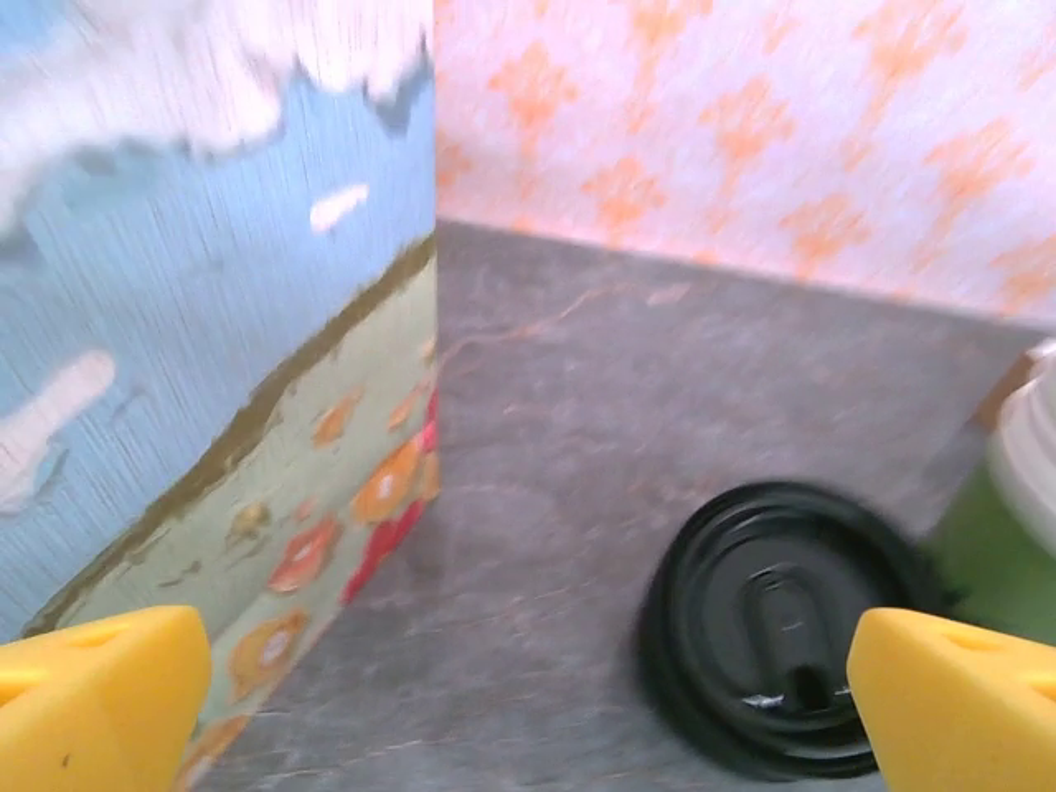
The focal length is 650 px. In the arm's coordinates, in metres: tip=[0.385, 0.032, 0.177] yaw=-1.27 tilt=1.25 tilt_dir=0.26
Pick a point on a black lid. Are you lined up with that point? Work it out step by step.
Black lid: at (768, 578)
Spot straight below the gripper: below the picture
Offset right in the picture: about 0.099 m
Offset up in the picture: about 0.080 m
Picture right, in the arm's axes = (cos(yaw), sin(yaw)) = (cos(-1.27), sin(-1.27)) = (0.296, -0.955)
Picture up, in the arm's axes = (-sin(yaw), cos(yaw)) = (0.955, 0.296)
Move = offset right * picture right + offset up * picture up = 0.099 * (0.296, -0.955) + 0.080 * (0.955, 0.296) = (0.106, -0.071) m
New position = tip + move = (0.385, 0.032) + (0.106, -0.071) = (0.491, -0.039) m
Distance to move = sqrt(0.106^2 + (-0.071)^2) = 0.128 m
Lined up (within 0.02 m)? 0.128 >= 0.02, so no
